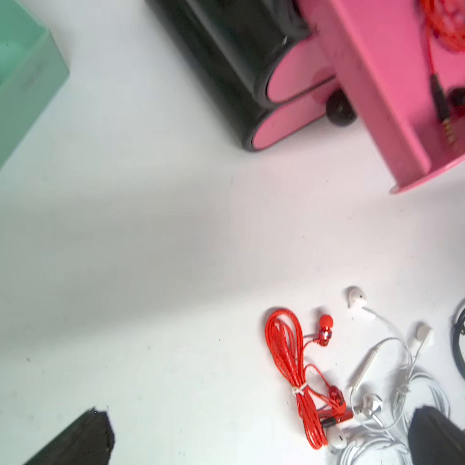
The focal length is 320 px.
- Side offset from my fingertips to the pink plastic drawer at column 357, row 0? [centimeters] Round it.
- right: 5 cm
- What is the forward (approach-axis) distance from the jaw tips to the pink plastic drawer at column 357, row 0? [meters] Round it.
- 0.15 m
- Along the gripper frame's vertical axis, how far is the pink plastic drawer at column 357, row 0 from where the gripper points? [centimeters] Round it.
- up: 12 cm
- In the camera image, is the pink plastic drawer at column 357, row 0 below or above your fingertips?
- above
